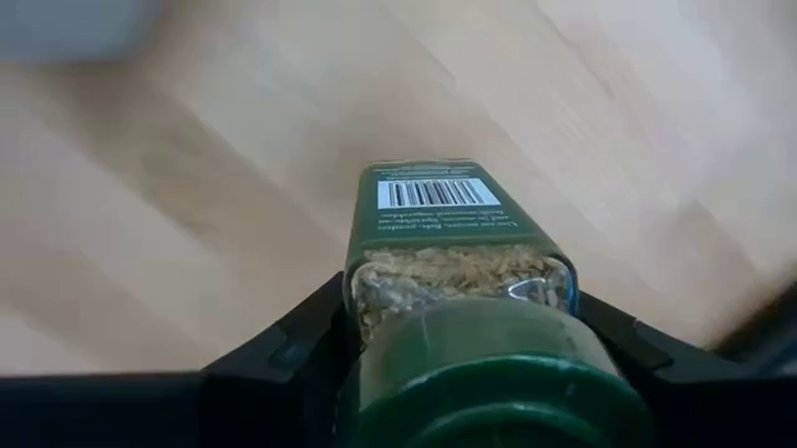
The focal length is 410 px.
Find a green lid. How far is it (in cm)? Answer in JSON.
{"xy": [486, 372], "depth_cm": 5.3}
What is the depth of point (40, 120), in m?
0.181
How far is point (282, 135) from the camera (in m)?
0.189
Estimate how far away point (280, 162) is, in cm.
19.2
